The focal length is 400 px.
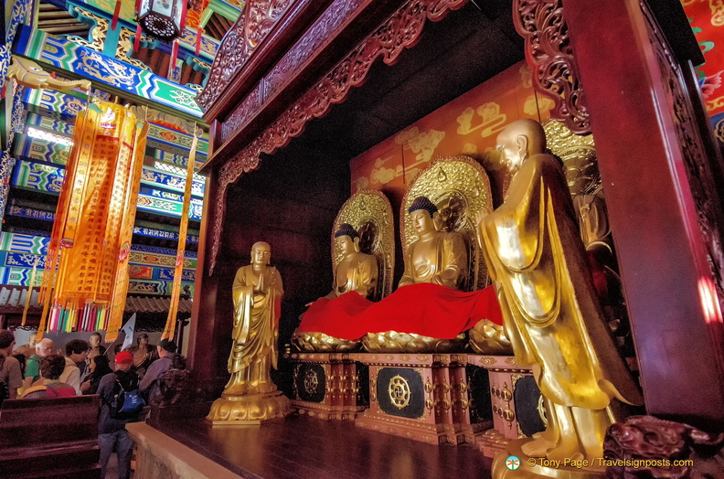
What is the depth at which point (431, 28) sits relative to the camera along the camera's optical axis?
272 centimetres

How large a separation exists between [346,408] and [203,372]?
4.53 ft

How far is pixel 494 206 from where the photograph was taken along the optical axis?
3.24 m

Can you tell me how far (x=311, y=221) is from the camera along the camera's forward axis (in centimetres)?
441

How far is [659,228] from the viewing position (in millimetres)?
1105

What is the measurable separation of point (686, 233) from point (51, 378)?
494cm

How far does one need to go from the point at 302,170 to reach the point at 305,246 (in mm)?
816

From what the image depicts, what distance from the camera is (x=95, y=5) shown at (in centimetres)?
578

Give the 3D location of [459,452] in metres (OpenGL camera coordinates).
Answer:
(0.49, -1.06, -2.01)

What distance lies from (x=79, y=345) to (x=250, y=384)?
139 inches

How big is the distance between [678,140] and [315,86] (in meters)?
2.08

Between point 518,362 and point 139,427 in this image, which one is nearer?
point 518,362

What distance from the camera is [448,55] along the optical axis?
305 centimetres

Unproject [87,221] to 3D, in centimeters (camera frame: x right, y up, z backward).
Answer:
(-388, 25, -569)

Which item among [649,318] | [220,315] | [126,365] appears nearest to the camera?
[649,318]

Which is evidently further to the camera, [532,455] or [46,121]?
[46,121]

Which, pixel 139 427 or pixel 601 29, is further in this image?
pixel 139 427

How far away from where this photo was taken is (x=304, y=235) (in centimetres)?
435

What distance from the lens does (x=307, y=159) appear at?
4332mm

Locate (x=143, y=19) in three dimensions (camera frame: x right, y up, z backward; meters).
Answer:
(-2.07, 2.09, -3.82)

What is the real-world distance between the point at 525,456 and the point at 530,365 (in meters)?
0.30

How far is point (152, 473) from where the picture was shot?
2.56m

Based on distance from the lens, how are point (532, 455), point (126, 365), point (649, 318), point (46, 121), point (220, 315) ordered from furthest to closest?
1. point (46, 121)
2. point (126, 365)
3. point (220, 315)
4. point (532, 455)
5. point (649, 318)
